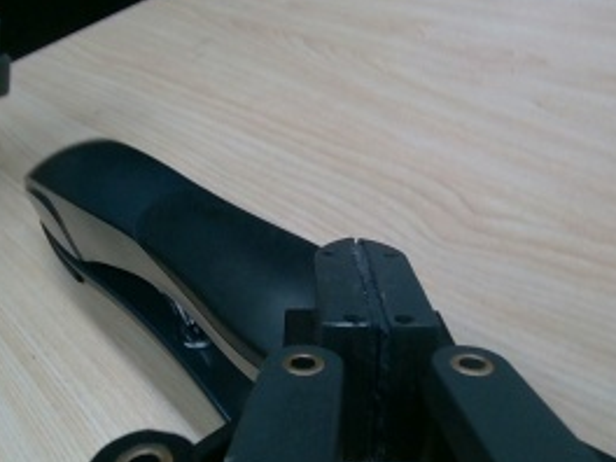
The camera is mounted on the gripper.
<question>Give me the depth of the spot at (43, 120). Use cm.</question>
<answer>approximately 39.4 cm</answer>
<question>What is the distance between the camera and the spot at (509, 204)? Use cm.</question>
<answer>approximately 25.9 cm</answer>
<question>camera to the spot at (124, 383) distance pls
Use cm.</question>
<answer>approximately 21.4 cm</answer>
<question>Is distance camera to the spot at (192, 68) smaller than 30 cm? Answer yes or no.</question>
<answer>no</answer>
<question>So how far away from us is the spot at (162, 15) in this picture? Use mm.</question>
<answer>approximately 517 mm</answer>
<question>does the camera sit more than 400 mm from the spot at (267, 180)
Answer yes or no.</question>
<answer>no</answer>
